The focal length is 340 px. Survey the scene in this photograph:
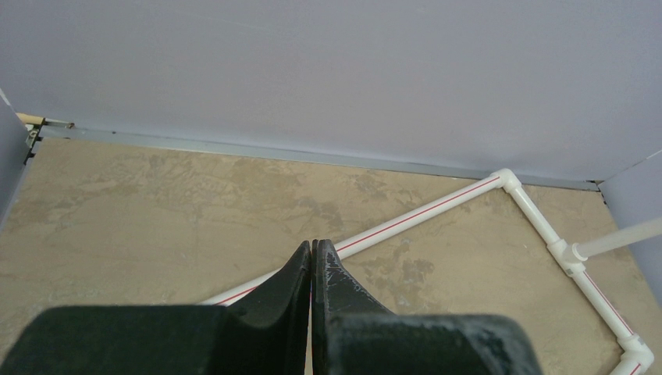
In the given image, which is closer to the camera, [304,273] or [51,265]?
[304,273]

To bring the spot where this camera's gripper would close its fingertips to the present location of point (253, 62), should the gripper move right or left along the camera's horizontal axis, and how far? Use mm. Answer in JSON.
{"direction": "left", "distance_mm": 98}

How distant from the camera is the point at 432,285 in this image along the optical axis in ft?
1.78

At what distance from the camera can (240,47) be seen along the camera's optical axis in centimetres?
40.4

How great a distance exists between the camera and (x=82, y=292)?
398mm

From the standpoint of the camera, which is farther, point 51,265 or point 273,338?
point 51,265

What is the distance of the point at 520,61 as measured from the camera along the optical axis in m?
0.46

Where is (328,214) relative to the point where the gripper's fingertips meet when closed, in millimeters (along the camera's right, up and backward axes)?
(-5, -13, -400)

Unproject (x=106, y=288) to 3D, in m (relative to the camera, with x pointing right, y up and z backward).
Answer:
(-0.282, -0.120, -0.408)

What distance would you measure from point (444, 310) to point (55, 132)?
2.113 feet

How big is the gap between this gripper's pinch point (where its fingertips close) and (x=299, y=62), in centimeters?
34.4

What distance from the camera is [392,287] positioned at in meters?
0.52

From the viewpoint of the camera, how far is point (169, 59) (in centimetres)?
41.2

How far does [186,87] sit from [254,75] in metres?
0.10

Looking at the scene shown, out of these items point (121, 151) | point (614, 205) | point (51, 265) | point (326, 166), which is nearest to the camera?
point (51, 265)

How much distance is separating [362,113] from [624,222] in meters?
0.71

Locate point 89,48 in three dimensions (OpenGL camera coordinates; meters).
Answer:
(-0.292, 0.168, -0.393)

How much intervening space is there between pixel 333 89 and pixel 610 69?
411 millimetres

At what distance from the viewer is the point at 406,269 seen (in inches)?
21.28

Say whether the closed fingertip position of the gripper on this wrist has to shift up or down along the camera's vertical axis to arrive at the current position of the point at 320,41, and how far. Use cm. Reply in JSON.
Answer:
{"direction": "up", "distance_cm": 20.5}

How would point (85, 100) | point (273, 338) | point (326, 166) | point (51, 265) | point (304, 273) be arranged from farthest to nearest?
point (326, 166)
point (85, 100)
point (51, 265)
point (304, 273)
point (273, 338)

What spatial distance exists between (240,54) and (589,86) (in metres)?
0.52

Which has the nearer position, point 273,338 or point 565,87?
point 273,338

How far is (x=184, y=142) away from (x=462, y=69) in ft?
1.42

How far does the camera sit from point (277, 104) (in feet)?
1.62

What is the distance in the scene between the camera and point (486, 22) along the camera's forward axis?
0.40 metres

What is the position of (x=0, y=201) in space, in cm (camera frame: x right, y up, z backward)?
(-42.7, -1.3, -42.3)
